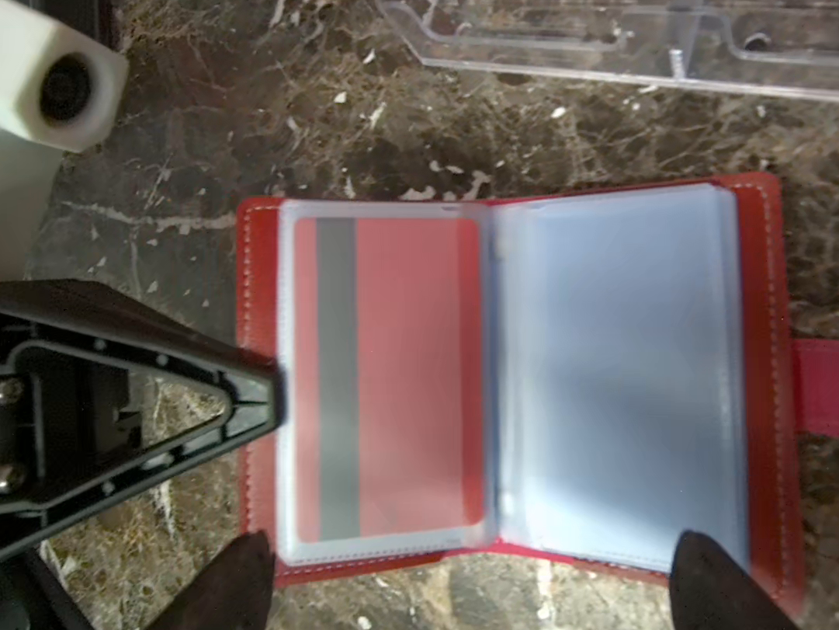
Set the gripper width for the facing sleeves: how wide is it? approx. 2.7 in
Work out how far the facing sleeves is from the camera's viewpoint. approx. 5.9 in
